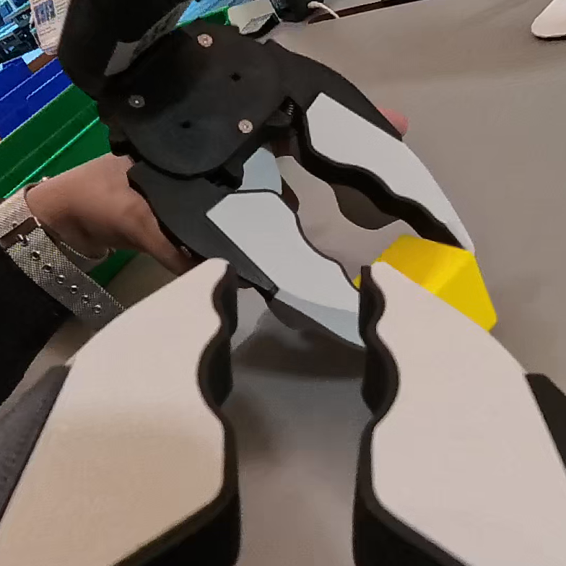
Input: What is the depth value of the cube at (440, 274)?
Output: 22.3 centimeters
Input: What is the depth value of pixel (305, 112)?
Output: 24.3 centimeters
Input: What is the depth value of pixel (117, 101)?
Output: 22.8 centimeters
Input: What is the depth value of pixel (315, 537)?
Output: 21.7 centimeters
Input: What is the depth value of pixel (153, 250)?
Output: 26.0 centimeters
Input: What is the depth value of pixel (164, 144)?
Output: 22.4 centimeters
